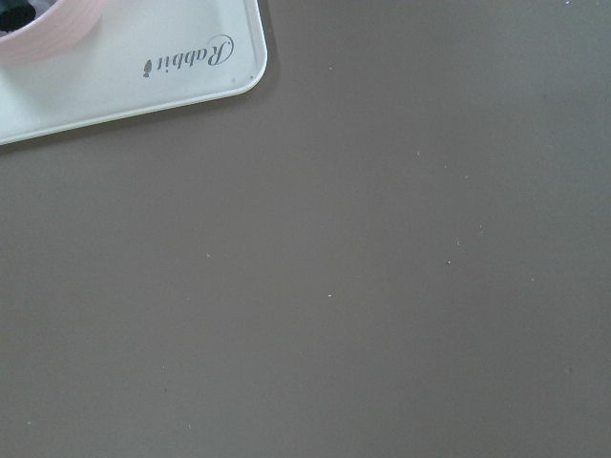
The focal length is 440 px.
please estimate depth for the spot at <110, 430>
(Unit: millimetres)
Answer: 386 mm
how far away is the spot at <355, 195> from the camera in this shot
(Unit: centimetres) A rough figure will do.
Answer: 40 cm
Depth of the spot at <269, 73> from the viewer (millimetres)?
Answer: 411 mm
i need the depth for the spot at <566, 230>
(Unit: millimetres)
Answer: 393 mm
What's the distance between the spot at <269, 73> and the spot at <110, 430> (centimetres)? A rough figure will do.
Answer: 35 cm
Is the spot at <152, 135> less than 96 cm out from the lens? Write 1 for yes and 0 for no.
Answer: 1
